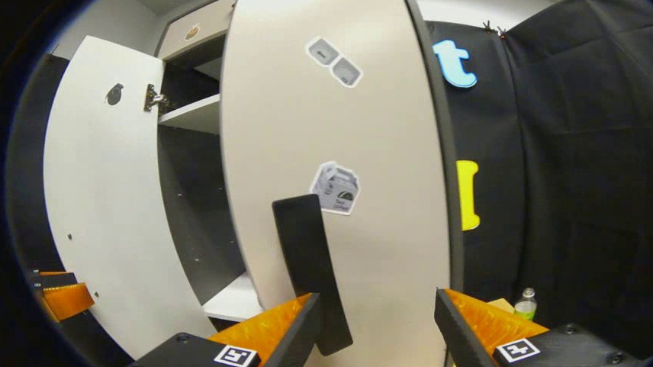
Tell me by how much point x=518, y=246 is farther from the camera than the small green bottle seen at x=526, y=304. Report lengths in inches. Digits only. 17.8
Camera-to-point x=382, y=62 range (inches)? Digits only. 10.7
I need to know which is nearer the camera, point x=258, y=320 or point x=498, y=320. point x=498, y=320
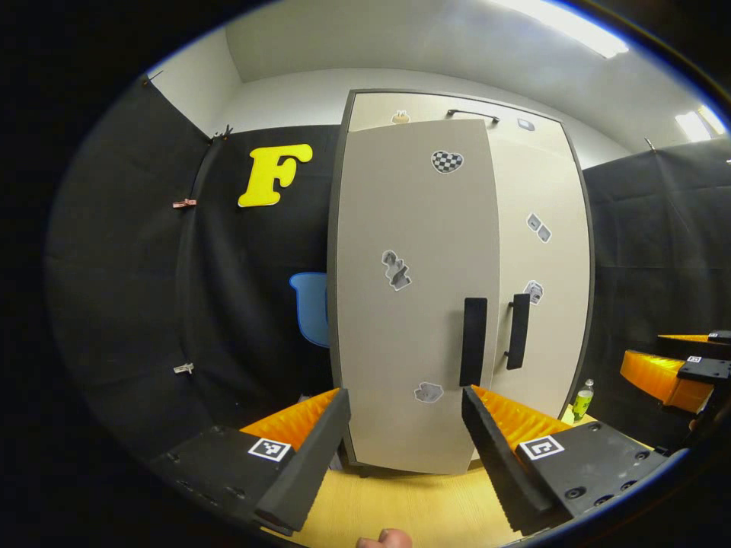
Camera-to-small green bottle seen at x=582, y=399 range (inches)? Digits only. 19.1
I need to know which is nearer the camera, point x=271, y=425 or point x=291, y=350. point x=271, y=425
